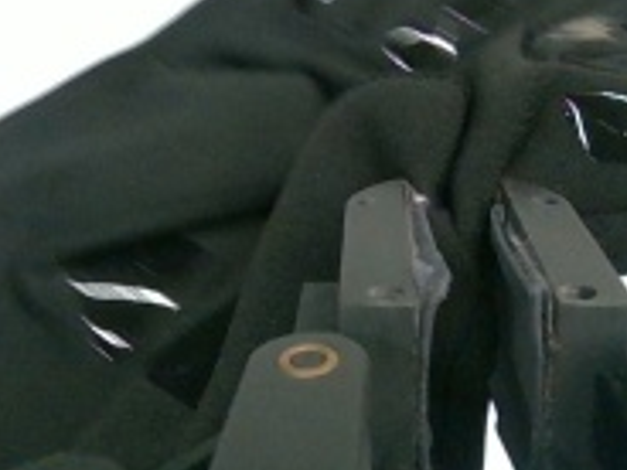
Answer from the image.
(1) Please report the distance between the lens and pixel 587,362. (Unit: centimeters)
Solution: 7.3 centimeters
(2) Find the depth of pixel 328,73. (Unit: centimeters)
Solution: 16.7 centimeters
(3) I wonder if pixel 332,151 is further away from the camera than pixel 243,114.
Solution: no
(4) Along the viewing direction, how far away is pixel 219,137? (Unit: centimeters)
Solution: 16.4 centimeters
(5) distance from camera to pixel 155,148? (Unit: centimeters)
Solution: 16.4 centimeters
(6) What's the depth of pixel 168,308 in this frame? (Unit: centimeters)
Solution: 15.4 centimeters
